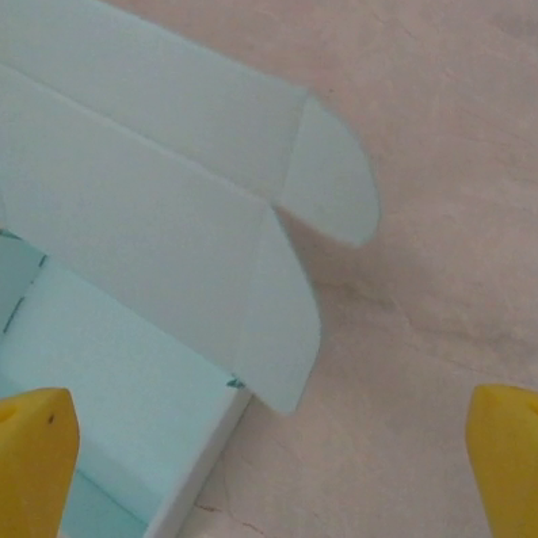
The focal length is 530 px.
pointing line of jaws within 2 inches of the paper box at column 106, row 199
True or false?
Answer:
false
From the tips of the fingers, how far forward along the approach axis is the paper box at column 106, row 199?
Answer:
4.8 inches
